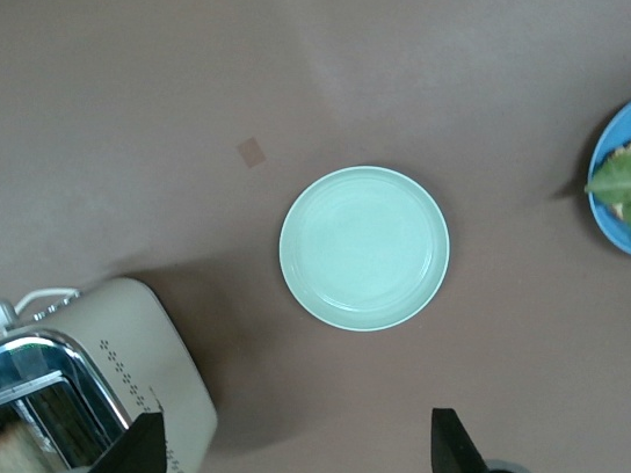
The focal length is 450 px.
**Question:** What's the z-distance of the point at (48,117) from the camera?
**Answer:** 54 centimeters

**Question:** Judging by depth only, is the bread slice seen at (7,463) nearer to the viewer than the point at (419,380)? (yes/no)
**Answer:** yes

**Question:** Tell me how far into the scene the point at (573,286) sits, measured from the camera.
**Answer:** 54 centimeters

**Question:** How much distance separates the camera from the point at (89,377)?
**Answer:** 40 centimeters

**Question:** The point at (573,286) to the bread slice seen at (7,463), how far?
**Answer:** 63 centimeters

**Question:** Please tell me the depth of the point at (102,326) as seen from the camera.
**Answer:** 44 centimeters

